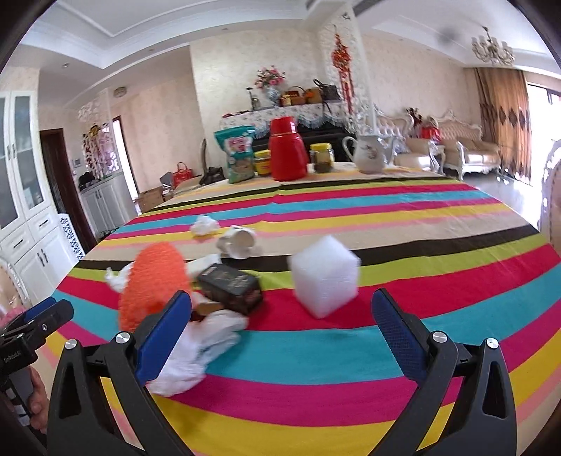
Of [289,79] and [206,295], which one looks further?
[289,79]

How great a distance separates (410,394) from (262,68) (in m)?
3.116

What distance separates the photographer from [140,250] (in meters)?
0.457

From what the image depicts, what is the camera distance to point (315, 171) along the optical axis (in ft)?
2.609

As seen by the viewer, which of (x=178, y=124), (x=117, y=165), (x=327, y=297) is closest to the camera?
(x=327, y=297)

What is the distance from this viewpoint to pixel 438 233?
31.5 cm

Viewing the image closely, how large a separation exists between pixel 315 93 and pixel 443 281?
2.687 meters

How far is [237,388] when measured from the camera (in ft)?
0.517

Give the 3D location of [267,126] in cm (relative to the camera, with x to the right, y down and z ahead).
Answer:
(-17.4, -119.9, 227.3)

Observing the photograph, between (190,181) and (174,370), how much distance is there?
3201 mm

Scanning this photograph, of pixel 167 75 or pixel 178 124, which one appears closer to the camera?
pixel 167 75

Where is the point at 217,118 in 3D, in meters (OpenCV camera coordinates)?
(-0.821, -1.439, 2.399)

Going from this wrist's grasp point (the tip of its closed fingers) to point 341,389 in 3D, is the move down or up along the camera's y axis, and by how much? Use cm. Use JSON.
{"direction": "down", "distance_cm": 9.8}

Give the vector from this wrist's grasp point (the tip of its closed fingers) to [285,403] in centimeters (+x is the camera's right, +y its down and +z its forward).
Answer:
(0.2, 10.9, 1.1)

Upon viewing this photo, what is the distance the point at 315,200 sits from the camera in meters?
0.543

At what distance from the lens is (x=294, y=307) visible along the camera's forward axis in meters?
0.243

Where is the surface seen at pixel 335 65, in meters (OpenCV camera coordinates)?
(0.668, -2.096, 2.085)

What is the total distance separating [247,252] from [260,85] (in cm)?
260.5

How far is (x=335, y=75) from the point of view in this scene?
218.5 centimetres

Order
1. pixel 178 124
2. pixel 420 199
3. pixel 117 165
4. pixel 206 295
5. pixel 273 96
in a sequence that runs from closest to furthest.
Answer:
pixel 206 295
pixel 420 199
pixel 273 96
pixel 117 165
pixel 178 124

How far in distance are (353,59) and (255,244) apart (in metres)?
2.504

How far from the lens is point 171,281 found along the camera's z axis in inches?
6.90

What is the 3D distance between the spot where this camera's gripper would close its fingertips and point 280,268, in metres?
0.190

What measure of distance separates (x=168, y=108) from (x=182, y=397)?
441.1cm

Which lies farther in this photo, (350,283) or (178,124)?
(178,124)

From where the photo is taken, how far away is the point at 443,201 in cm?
42.5

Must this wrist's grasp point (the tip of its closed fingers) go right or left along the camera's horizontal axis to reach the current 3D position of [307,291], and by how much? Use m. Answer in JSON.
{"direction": "right", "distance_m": 0.024}
